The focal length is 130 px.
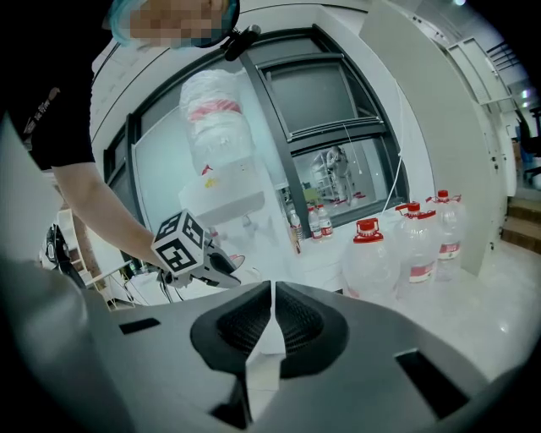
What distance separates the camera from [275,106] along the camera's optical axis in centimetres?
84.7

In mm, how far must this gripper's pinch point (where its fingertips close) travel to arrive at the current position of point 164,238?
160

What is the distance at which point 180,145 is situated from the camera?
1.062 metres

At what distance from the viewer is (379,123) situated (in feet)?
2.651

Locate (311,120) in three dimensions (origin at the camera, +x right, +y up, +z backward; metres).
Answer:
(0.347, 0.894, -1.009)

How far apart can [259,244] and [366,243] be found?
40.9 centimetres

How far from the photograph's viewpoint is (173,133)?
104.5 centimetres

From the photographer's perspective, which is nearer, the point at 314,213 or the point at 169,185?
the point at 314,213

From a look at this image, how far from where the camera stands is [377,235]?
42.6 cm

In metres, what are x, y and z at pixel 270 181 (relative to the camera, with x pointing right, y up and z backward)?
(-0.009, 0.096, -0.346)

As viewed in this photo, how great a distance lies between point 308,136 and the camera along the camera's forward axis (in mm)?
883

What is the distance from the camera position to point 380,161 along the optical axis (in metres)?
1.047

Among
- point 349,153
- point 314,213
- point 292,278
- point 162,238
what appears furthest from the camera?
point 349,153

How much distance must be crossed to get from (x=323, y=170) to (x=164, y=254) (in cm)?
129.8

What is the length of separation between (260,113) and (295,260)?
1131mm

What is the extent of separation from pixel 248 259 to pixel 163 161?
60.98 inches

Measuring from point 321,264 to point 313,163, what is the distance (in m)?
0.901

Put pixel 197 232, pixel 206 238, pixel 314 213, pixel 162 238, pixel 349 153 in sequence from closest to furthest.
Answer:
pixel 162 238
pixel 197 232
pixel 206 238
pixel 314 213
pixel 349 153

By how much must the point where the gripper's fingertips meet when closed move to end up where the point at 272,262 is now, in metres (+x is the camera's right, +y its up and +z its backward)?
(0.001, -0.100, -0.299)

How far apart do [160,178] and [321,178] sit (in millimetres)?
1771

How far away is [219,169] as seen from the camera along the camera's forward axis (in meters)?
0.354

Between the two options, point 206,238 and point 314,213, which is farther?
point 314,213

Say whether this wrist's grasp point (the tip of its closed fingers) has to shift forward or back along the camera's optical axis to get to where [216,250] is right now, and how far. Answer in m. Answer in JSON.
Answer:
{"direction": "forward", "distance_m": 0.162}

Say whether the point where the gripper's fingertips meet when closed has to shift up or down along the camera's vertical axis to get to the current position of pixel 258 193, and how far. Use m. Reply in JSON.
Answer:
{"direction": "up", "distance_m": 0.117}

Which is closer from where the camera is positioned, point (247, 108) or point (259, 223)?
point (259, 223)

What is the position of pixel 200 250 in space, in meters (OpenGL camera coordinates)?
(-0.120, -0.057, -0.188)

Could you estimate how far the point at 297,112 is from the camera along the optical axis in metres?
0.994
